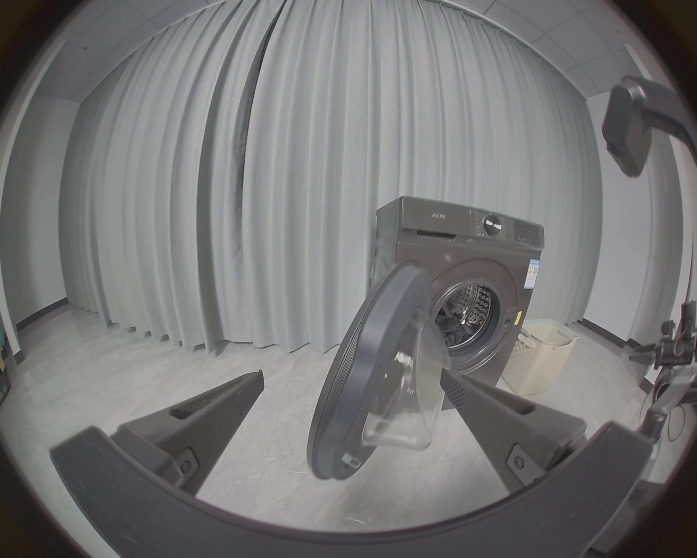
The direct distance between the surface at (484, 161) and the surface at (245, 236) works out to 143.9 centimetres.
The direct distance between the surface at (318, 371) and the surface at (457, 139) works out to 154.0 centimetres.
The direct distance between the surface at (249, 310) and the surface at (216, 325) works out to 25.0 centimetres.
The range from the camera to the surface at (245, 236) is 91.3 centimetres.
Looking through the camera, the surface at (272, 359) is about 102.4 centimetres away.
